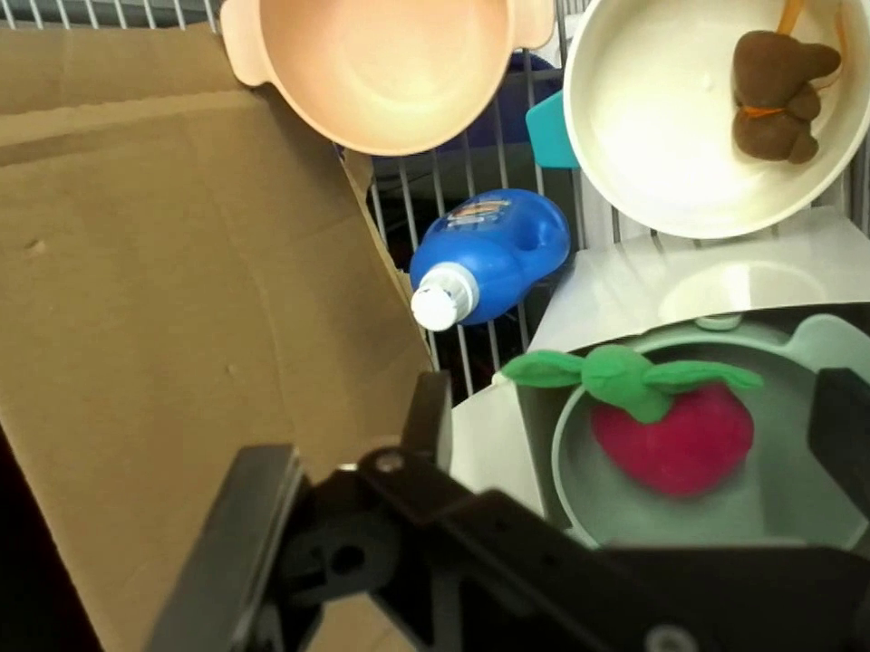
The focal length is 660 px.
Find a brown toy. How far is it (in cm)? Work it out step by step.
Pixel: (780, 62)
Edges: (733, 67), (815, 88)
Apparent span = sqrt((815 - 733)^2 + (88 - 67)^2) = 85 px
True span ≈ 3.8 cm
Distance = focal length * true span / apparent span = 660 * 3.8 / 85 = 29.5 cm
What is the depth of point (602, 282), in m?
0.31
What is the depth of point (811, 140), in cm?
29.4
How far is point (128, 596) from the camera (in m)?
0.25
